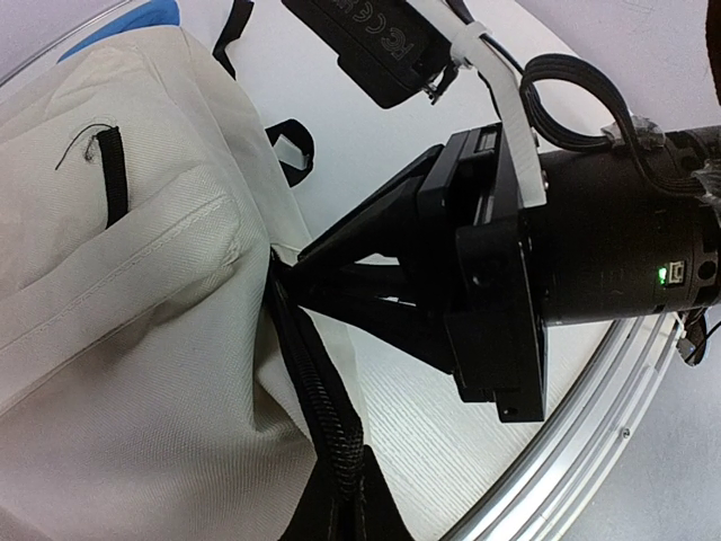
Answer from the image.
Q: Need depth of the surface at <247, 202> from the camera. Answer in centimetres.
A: about 16.3 centimetres
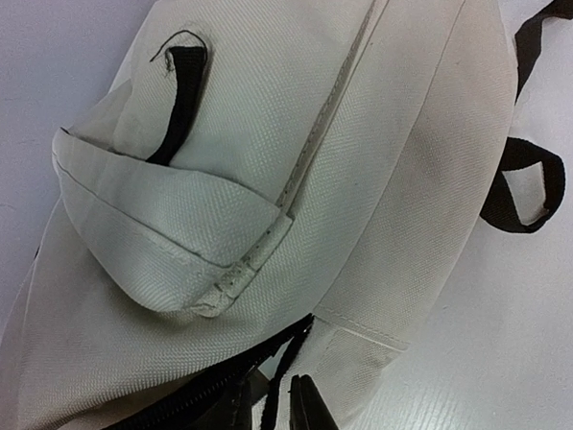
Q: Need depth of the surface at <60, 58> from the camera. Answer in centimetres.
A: about 43.8 centimetres
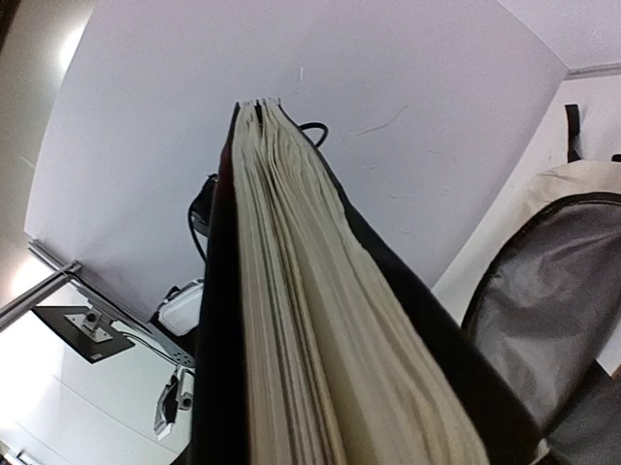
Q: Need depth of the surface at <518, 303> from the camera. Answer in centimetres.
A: about 29.6 centimetres
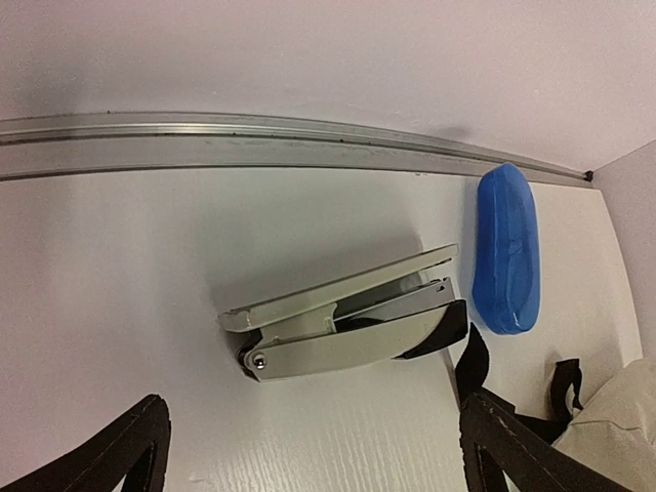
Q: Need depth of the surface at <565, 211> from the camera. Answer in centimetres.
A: about 41.8 centimetres
